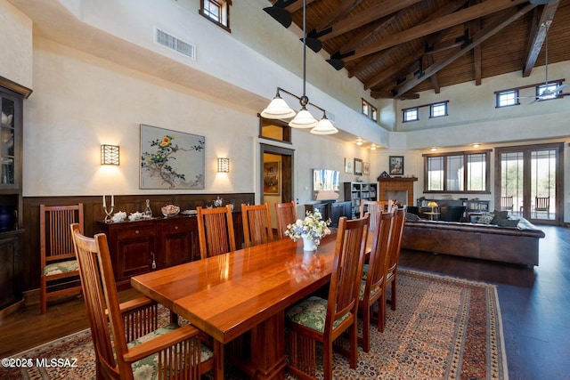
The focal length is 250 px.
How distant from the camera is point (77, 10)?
250cm

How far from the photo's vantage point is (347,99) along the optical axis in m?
8.35

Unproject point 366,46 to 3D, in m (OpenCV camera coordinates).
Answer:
(2.24, -3.94, 6.98)

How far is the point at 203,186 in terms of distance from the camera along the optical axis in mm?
4512

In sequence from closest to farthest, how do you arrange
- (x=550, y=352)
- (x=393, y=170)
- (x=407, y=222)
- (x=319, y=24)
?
(x=550, y=352) → (x=407, y=222) → (x=319, y=24) → (x=393, y=170)

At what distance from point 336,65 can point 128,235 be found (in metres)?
6.87

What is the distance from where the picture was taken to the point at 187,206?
169 inches

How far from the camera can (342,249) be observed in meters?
1.50

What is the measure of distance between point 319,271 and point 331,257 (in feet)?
1.21

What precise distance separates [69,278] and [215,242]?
6.93 feet

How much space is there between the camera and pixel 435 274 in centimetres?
382

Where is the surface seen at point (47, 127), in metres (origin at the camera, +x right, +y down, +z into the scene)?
(-2.75, -0.72, 2.94)

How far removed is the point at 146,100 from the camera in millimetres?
3746

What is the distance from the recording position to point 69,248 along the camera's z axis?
2.96m

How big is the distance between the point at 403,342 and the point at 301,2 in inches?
234

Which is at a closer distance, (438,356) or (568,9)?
(438,356)

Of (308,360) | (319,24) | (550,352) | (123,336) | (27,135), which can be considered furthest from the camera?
(319,24)

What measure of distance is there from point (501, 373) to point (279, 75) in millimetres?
5089

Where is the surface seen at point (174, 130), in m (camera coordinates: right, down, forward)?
(-1.77, -0.95, 4.06)

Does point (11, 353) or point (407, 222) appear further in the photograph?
point (407, 222)

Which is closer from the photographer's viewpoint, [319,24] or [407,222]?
[407,222]

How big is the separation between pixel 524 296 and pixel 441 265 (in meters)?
1.22

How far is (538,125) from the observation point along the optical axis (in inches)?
312
